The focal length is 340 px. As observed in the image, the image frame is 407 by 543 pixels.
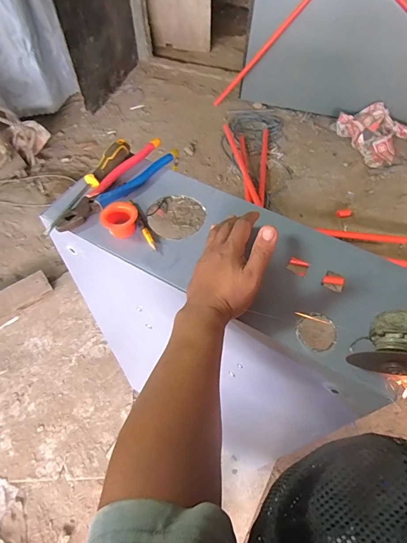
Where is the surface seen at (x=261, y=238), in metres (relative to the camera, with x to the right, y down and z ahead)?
(0.067, -0.039, 0.393)

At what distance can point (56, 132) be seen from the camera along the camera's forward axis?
244.8 cm

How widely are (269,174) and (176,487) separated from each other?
214.0 centimetres

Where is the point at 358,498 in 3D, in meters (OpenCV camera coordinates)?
(0.104, 0.153, 0.229)

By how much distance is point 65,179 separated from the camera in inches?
82.83

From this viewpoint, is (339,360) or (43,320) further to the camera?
(43,320)

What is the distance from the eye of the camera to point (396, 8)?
6.862 feet

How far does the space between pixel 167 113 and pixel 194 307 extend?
2362 millimetres

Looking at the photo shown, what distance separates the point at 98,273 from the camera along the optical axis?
0.605 meters

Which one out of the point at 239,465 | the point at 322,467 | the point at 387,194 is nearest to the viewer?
the point at 322,467

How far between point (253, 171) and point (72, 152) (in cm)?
122.8

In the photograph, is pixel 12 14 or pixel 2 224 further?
pixel 12 14

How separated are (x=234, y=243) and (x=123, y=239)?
18.6cm

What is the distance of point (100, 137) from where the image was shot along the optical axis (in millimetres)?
2415

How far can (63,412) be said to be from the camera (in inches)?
51.81

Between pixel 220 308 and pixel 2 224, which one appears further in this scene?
pixel 2 224

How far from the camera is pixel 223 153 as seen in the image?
2.294 m

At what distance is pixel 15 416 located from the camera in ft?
4.234

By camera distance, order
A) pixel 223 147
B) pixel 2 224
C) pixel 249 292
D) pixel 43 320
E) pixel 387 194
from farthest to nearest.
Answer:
pixel 223 147 → pixel 387 194 → pixel 2 224 → pixel 43 320 → pixel 249 292

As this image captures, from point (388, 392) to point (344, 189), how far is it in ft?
6.272

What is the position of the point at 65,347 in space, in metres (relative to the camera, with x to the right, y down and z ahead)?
(-0.584, 0.323, 1.444)

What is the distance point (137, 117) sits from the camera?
8.191 ft

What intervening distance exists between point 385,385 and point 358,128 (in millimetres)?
2360
